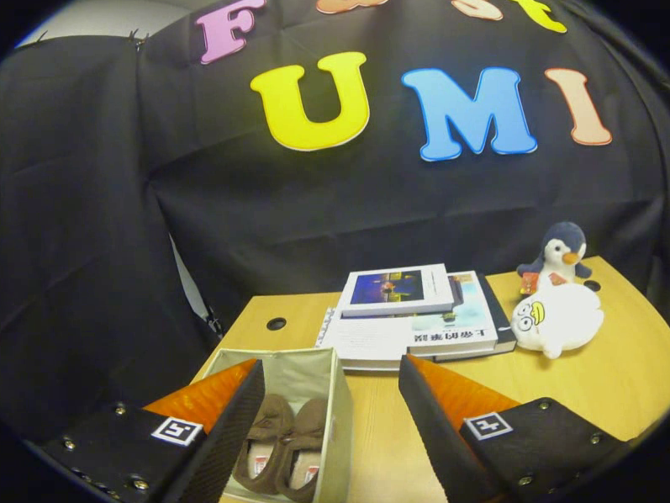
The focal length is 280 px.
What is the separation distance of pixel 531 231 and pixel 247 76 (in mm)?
1032

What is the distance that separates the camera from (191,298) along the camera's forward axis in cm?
100.4

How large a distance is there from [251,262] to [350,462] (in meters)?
0.764

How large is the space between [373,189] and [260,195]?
345 mm

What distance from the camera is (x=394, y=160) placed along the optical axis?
708 millimetres

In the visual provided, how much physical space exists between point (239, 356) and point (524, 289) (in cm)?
57.6

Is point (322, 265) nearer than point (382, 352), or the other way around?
point (382, 352)

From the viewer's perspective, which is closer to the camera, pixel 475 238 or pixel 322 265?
pixel 475 238

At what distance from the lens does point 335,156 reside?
2.403 feet

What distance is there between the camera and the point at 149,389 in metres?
0.660

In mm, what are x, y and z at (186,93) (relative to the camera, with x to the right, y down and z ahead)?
(-516, -636, 706)

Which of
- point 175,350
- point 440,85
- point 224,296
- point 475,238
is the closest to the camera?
point 440,85

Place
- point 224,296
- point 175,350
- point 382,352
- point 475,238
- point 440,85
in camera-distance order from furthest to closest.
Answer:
point 224,296 → point 175,350 → point 475,238 → point 440,85 → point 382,352

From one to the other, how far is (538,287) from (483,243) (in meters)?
0.309

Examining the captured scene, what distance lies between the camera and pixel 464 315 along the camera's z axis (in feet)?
1.574

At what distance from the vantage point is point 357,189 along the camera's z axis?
2.497ft

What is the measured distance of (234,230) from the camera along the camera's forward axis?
880mm

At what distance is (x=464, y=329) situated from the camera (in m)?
0.444

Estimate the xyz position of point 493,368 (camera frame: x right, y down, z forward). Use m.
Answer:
(0.291, 0.244, 0.400)

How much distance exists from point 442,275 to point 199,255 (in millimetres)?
832

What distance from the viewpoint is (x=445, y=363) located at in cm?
45.1

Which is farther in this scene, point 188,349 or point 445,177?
point 188,349

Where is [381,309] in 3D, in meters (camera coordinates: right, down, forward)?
(0.092, 0.131, 0.532)
